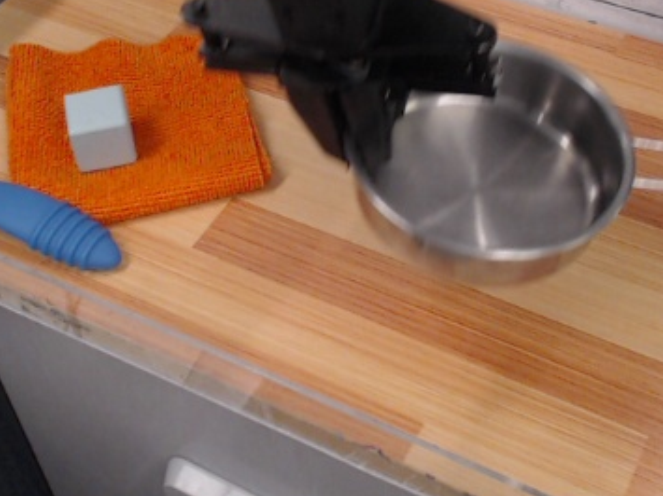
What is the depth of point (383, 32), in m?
0.35
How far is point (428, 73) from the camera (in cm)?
36.4
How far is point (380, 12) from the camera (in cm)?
35.8
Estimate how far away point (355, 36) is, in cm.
34.6
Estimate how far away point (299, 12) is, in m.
0.34
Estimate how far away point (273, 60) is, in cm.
38.0
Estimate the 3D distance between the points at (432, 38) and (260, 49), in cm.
6.5
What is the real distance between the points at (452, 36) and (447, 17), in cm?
0.8
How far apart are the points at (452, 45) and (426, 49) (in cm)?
0.8
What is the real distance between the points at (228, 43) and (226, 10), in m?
0.02
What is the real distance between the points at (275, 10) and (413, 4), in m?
0.04
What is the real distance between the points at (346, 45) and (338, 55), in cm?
0.4
